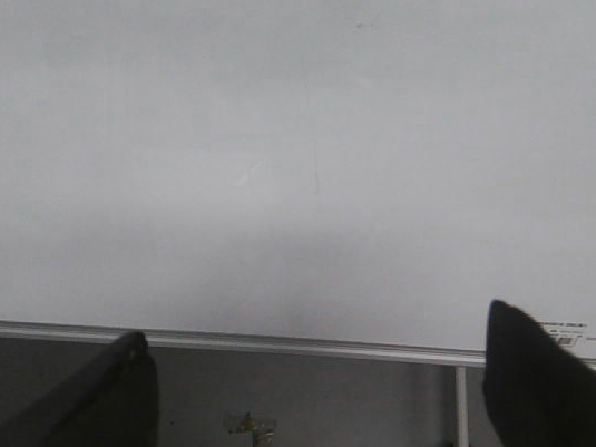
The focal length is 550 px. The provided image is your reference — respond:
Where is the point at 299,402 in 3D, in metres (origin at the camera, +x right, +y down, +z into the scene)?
(0.003, 0.353, 1.087)

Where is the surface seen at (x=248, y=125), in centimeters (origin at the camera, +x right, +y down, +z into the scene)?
(-2.8, -5.5, 30.9)

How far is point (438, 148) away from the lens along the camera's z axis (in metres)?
0.310

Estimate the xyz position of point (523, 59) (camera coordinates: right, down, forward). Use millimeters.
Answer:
(114, -83, 275)

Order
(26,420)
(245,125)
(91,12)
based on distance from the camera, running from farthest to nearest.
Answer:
(245,125) > (91,12) > (26,420)

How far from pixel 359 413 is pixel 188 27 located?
3.121 feet

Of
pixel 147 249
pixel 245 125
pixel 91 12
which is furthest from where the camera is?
pixel 147 249

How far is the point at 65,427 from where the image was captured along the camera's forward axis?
79 millimetres

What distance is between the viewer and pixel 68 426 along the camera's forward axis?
0.079 metres

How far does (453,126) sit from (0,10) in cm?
24.0

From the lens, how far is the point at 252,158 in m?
0.322

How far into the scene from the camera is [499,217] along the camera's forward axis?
0.337 meters

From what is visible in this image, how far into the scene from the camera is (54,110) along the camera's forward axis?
0.311 m

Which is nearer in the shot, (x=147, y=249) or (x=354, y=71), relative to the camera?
(x=354, y=71)

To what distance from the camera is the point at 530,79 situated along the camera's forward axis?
28.1 centimetres

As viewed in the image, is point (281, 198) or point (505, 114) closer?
point (505, 114)

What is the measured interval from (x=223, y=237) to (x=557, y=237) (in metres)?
0.214

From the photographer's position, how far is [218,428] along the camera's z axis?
1071mm

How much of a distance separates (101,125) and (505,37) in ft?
0.725

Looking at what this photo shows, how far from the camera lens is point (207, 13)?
27.1 centimetres

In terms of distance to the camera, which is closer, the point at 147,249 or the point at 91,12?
the point at 91,12

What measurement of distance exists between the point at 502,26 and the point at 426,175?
3.59 inches

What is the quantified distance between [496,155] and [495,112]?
28 millimetres
